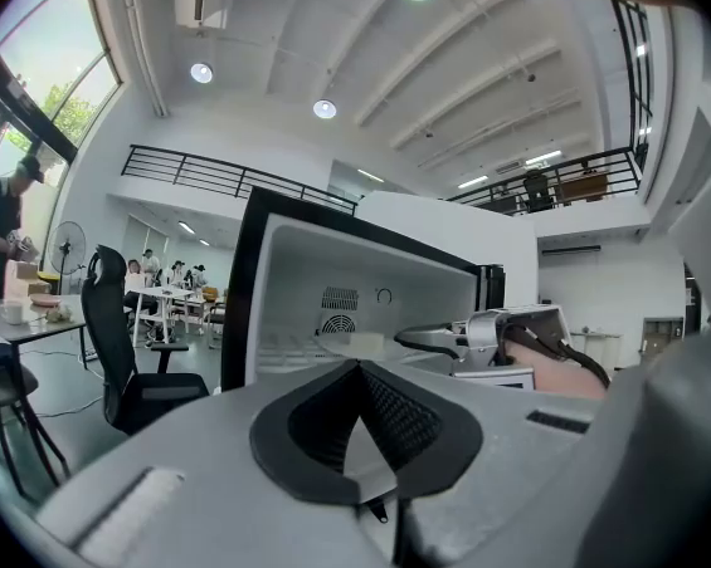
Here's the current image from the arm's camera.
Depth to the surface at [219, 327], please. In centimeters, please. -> Maybe 304.0cm.
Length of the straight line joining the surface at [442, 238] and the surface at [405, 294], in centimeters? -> Straight line: 235.8cm.
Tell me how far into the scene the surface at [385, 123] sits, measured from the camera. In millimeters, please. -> Roughly 4160mm from the viewpoint.
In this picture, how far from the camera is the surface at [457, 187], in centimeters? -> About 556.7cm.
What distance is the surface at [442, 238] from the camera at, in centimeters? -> It's about 247.1cm away.
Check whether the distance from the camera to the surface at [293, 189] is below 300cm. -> Nope.
